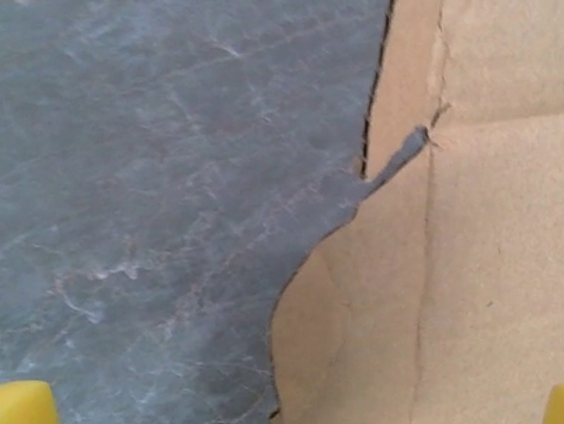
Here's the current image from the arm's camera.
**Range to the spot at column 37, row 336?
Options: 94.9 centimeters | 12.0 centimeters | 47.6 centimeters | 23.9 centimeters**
23.9 centimeters

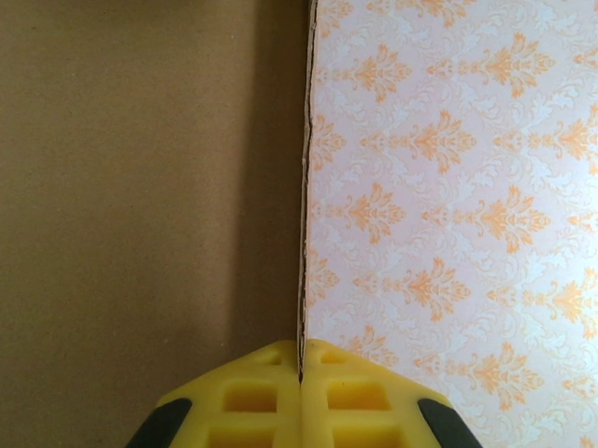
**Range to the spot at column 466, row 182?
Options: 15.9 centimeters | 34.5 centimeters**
34.5 centimeters

